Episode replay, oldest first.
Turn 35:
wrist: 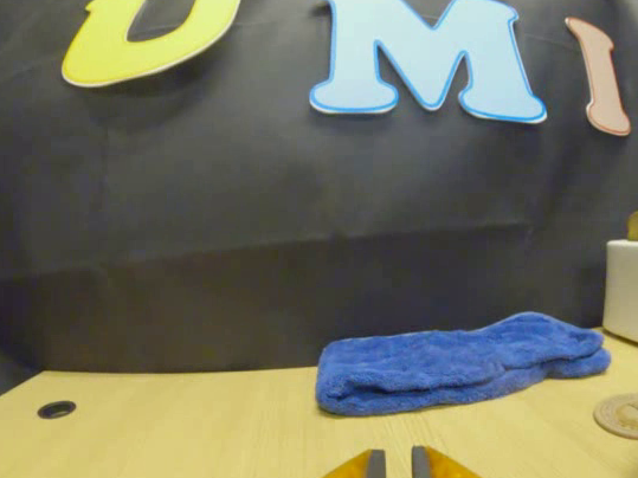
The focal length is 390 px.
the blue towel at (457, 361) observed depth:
38.5 centimetres.
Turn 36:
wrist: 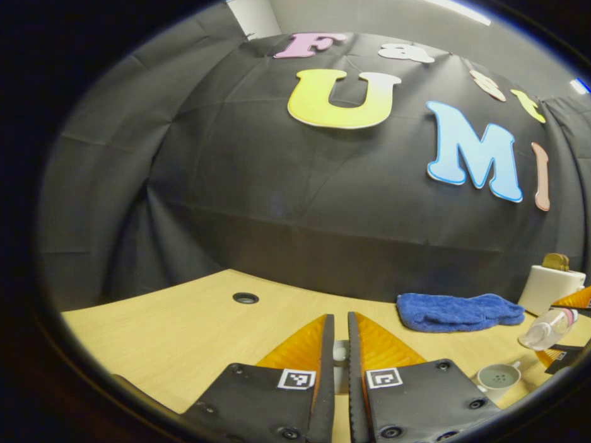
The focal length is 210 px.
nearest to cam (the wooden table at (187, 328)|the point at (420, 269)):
The wooden table at (187, 328).
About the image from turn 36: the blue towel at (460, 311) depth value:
29.3 centimetres.
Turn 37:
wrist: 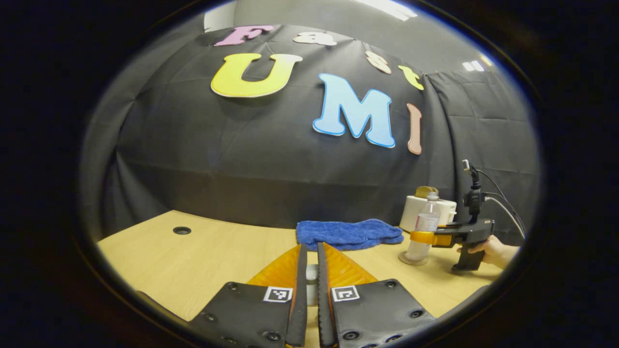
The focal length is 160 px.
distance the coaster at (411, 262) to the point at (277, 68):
85.6 centimetres.
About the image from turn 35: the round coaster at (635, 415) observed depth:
21.5 centimetres.
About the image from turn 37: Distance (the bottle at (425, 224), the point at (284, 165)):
45.1 centimetres.
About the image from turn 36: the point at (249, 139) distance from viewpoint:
53.6 centimetres.
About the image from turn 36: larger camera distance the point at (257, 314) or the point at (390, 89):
The point at (390, 89).
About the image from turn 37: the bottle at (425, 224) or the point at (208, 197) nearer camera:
The bottle at (425, 224).
